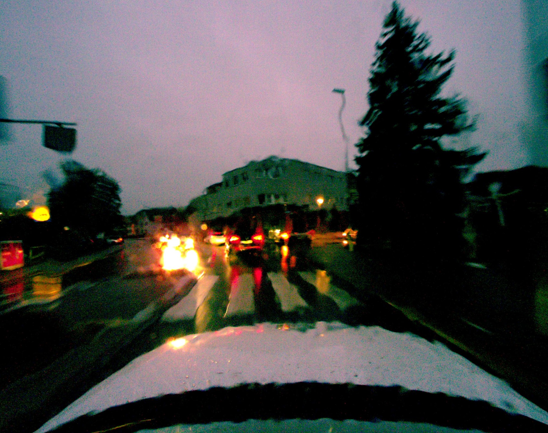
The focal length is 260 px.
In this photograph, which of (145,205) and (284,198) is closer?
(145,205)

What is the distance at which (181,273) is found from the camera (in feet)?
29.0

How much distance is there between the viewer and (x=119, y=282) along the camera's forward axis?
823 centimetres

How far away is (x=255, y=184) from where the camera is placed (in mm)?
35274

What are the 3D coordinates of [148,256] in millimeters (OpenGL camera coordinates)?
(-4205, -1334, -9048)

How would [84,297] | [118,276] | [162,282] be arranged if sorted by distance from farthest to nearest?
[118,276]
[162,282]
[84,297]

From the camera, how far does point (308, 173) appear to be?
3833 centimetres

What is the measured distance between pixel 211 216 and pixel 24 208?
46.2 meters

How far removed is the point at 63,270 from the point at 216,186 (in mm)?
37094

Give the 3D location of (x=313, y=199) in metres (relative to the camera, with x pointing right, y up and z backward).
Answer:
(6.11, 2.56, -38.79)

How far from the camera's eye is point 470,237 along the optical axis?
8.31 meters

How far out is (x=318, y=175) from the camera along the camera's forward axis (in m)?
40.2

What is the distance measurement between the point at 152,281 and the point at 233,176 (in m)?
33.6

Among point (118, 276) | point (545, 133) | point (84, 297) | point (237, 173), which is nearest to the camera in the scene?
point (545, 133)

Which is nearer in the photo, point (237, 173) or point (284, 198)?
point (284, 198)

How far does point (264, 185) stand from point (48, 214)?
29689 millimetres

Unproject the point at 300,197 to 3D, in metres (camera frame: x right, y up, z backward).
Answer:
(3.80, 2.60, -36.30)

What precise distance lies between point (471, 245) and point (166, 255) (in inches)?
412

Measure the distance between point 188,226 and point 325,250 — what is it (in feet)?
177

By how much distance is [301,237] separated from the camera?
86.8 ft

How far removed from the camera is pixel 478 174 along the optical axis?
1306cm

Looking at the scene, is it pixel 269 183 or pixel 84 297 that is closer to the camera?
pixel 84 297

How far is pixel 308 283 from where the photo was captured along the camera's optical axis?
715cm
